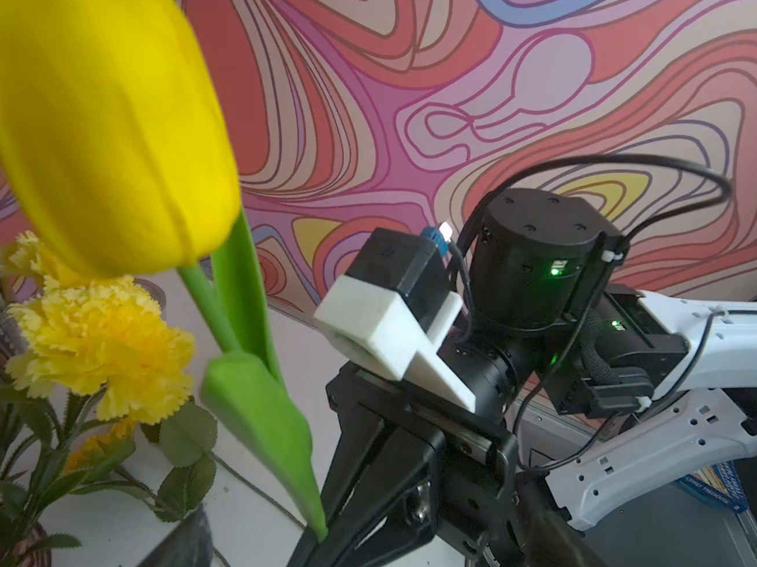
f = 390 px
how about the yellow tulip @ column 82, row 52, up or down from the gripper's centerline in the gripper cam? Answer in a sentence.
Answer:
Seen from the hand camera, aiming at the yellow tulip @ column 82, row 52 calls for a shift up.
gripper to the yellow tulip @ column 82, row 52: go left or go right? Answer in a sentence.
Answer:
To line up with the yellow tulip @ column 82, row 52, the gripper must shift left.
